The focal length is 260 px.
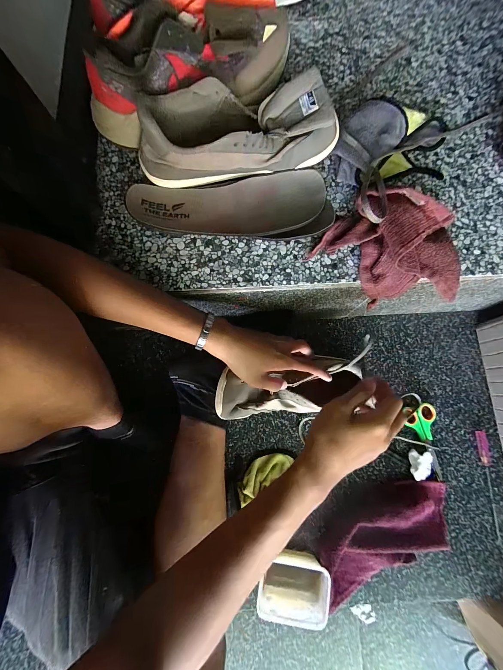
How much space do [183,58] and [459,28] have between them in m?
0.49

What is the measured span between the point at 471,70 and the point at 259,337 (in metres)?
0.57

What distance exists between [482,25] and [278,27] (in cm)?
39.4

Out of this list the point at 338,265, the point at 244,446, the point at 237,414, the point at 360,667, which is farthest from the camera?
the point at 360,667

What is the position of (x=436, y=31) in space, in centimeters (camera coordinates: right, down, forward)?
(32.2, -53.0, 46.0)

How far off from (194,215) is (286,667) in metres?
0.91

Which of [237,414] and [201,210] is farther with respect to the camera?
[237,414]

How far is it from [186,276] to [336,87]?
0.41 metres

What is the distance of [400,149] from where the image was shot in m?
0.38

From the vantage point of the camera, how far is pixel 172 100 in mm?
346

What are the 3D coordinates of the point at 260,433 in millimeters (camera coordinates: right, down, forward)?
(17, 187, 499)

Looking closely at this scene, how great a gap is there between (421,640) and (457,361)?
0.60 meters

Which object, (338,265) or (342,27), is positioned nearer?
(338,265)

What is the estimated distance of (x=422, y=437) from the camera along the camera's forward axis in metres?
0.49

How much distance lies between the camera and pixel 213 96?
346 mm

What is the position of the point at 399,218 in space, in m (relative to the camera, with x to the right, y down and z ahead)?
(0.189, -0.148, 0.336)

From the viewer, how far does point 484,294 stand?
44.4 cm

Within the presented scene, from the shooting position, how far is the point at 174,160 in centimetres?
34.1

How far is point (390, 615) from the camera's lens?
1.891 feet

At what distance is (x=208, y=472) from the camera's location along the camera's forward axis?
0.40 m

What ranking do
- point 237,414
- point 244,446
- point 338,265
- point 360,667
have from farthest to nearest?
point 360,667, point 244,446, point 237,414, point 338,265

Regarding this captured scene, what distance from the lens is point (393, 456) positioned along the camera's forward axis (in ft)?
1.60

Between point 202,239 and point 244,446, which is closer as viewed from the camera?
point 202,239
